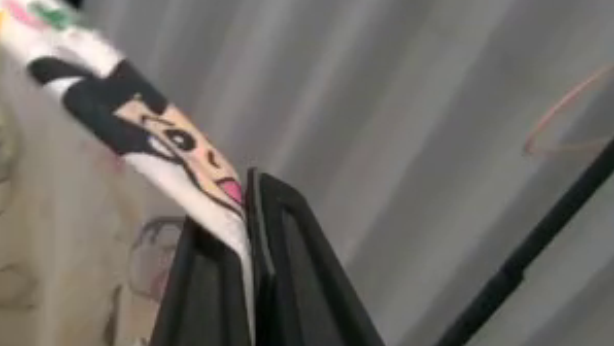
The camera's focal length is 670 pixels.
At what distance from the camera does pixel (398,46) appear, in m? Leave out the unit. 1.42
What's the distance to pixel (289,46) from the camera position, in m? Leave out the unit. 1.53
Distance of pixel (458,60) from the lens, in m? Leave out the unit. 1.38
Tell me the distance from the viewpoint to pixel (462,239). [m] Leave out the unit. 1.44
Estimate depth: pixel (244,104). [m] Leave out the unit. 1.62
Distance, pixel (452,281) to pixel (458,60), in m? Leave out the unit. 0.46
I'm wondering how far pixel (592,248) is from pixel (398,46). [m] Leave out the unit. 0.53
